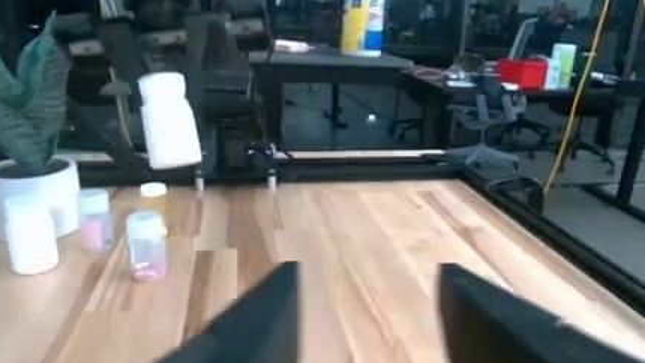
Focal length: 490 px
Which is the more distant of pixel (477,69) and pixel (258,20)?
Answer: pixel (477,69)
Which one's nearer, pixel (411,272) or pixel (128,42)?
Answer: pixel (128,42)
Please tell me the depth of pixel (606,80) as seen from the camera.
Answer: 263.9 cm
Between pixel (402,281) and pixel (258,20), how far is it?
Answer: 28.2 cm
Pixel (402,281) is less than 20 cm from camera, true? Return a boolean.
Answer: false
